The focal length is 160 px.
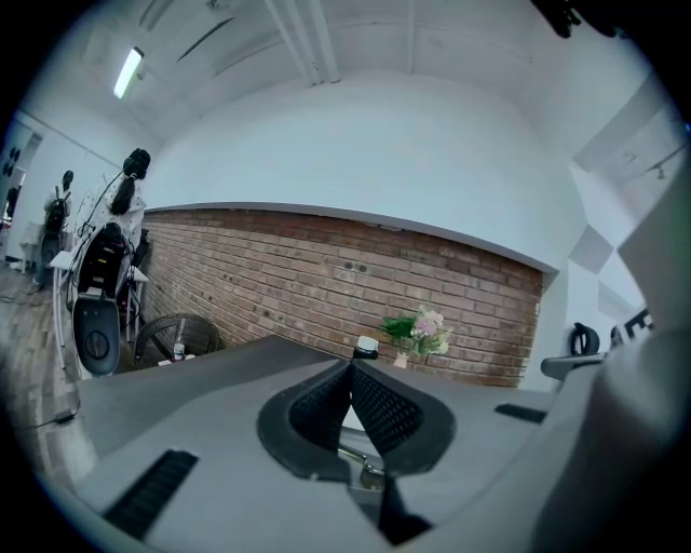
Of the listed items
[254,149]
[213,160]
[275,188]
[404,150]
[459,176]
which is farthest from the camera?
[213,160]

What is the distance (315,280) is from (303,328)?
253 millimetres

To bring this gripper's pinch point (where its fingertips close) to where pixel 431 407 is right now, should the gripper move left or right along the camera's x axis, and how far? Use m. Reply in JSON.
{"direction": "right", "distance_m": 0.027}

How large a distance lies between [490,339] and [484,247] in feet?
1.490

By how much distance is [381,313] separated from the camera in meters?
0.737

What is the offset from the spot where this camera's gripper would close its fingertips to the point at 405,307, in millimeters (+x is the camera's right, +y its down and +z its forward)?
(261, 83, 613)

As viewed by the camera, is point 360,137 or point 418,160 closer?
point 418,160

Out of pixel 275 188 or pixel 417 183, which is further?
pixel 275 188

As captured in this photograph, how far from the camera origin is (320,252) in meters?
0.824

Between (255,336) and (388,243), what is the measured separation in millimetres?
877

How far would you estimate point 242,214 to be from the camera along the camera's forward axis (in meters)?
0.954

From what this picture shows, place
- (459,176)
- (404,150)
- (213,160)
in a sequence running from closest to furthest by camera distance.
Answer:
(459,176)
(404,150)
(213,160)

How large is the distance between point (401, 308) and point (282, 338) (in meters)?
0.603

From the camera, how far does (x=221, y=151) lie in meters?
0.952

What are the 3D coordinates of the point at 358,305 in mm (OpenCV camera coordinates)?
(56, 129, 759)

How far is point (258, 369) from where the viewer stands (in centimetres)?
44.2

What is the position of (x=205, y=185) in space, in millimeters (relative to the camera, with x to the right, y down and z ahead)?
(-1091, -716, 922)

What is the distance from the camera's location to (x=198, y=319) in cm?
76.9

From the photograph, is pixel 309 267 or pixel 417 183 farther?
pixel 309 267

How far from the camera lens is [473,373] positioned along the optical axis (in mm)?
619

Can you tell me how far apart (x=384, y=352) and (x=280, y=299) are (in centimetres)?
59.1

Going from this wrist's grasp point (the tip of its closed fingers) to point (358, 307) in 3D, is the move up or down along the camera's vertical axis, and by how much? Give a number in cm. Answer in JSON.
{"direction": "down", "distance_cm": 8.6}

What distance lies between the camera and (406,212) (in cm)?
64.2

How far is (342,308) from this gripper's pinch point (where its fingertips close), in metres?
0.667

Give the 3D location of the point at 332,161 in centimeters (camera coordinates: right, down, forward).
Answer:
(-7.8, -60.1, 73.6)

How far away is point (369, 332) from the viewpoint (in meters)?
0.734

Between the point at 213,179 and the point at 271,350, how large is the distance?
1.284 m
